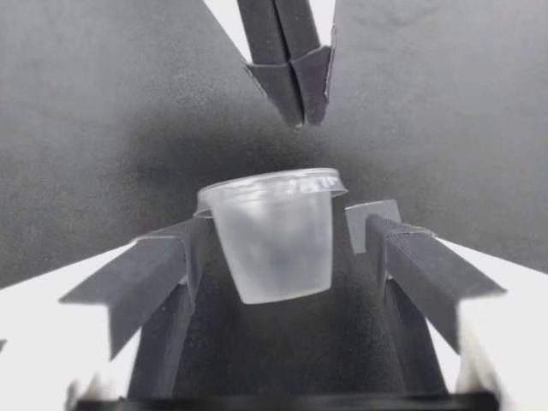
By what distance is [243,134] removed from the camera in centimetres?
19.8

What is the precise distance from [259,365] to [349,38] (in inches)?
5.10

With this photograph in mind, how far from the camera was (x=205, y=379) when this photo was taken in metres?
0.17

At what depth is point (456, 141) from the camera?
0.655 ft

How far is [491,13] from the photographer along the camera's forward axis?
0.22 meters

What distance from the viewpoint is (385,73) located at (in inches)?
8.30

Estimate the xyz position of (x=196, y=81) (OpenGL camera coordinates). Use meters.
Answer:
(-0.036, 0.046, -0.207)

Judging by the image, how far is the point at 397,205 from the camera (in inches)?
7.45

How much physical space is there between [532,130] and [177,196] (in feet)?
0.43

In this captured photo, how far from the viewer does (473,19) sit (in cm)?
22.1

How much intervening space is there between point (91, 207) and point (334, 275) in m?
0.09

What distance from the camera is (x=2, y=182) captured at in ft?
0.62

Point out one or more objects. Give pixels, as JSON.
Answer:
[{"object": "cup", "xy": [274, 235]}]

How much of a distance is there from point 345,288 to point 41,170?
0.11m

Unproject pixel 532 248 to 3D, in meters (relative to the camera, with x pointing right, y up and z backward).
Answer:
(0.081, -0.016, -0.184)
